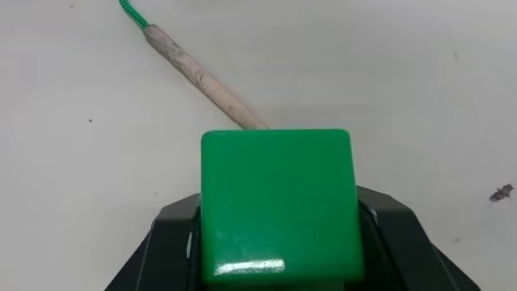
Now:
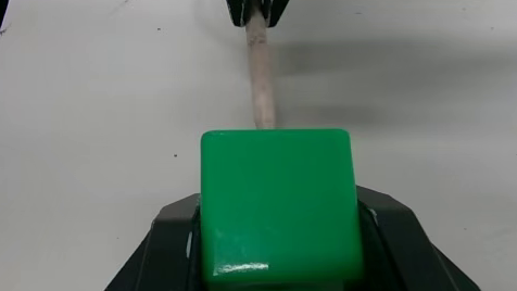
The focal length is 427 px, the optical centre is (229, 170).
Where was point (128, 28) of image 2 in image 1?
[46, 7]
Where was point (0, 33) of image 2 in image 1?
out of view
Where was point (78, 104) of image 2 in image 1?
out of view
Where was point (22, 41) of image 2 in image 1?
out of view
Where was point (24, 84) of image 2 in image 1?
out of view
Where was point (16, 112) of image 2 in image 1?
out of view
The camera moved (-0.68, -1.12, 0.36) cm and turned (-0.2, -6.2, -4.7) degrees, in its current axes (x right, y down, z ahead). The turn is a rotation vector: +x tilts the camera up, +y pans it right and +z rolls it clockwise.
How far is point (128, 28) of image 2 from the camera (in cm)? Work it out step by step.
Same point in image 1: (46, 7)
Lens distortion: small
Without the rotation = (46, 7) rotated by (0.2, 6.2, 4.7) degrees = (111, -1)
Shift in y = -1 - 28 = -29 px
Pixels from centre = -1 - 170 = -171 px
Depth = (focal length * move down - pixels from centre * move ahead) / shift = (427 * (-1.12) - (-171) * 0.36) / (-29) = (-478.24 - (-61.56)) / (-29) = -416.68 / (-29) = 14.4 cm
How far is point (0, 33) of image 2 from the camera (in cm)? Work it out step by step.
Same point in image 1: out of view, so can't triangulate
Depth by eye: about 13.7 cm
